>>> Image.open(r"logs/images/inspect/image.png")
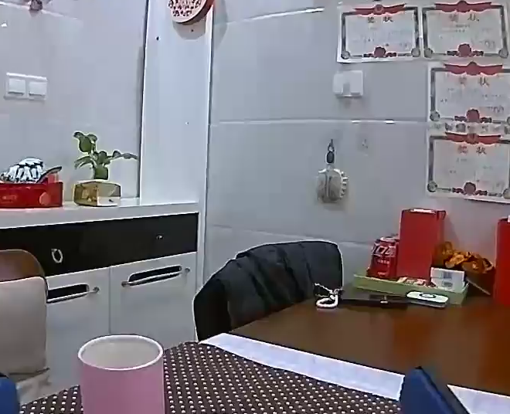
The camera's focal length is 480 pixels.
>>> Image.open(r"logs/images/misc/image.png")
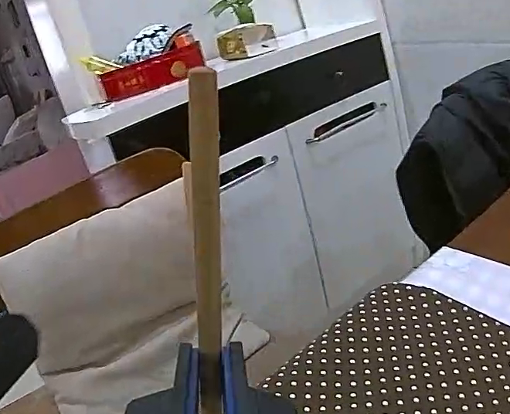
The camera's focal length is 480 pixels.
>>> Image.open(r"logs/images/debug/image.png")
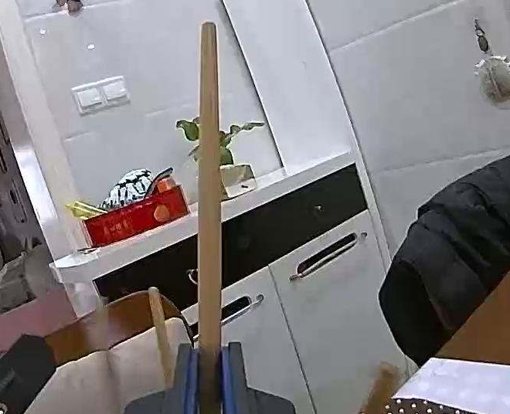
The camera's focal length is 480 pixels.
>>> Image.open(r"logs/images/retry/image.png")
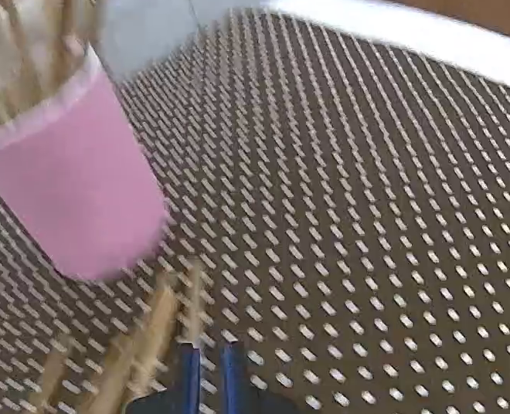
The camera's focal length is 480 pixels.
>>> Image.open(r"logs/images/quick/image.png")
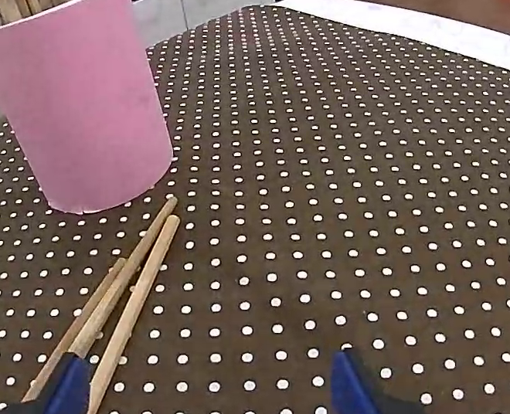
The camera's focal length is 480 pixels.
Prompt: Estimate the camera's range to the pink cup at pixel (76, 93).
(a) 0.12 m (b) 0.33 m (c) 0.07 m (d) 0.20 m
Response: d

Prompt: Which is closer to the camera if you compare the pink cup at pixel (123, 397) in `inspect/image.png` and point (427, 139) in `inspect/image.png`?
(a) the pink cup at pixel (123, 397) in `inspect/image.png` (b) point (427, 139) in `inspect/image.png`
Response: a

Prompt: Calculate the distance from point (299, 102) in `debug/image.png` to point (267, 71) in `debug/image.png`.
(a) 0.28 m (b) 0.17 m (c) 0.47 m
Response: b

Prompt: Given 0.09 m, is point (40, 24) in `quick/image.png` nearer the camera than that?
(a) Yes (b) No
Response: b

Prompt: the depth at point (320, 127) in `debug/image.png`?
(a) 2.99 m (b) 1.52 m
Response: b

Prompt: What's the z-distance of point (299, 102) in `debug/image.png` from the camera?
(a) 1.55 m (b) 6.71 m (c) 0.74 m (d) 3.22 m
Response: a

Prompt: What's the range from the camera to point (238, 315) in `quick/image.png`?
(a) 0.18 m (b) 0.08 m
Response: a

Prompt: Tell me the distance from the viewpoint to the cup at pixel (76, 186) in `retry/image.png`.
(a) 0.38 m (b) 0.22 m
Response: b

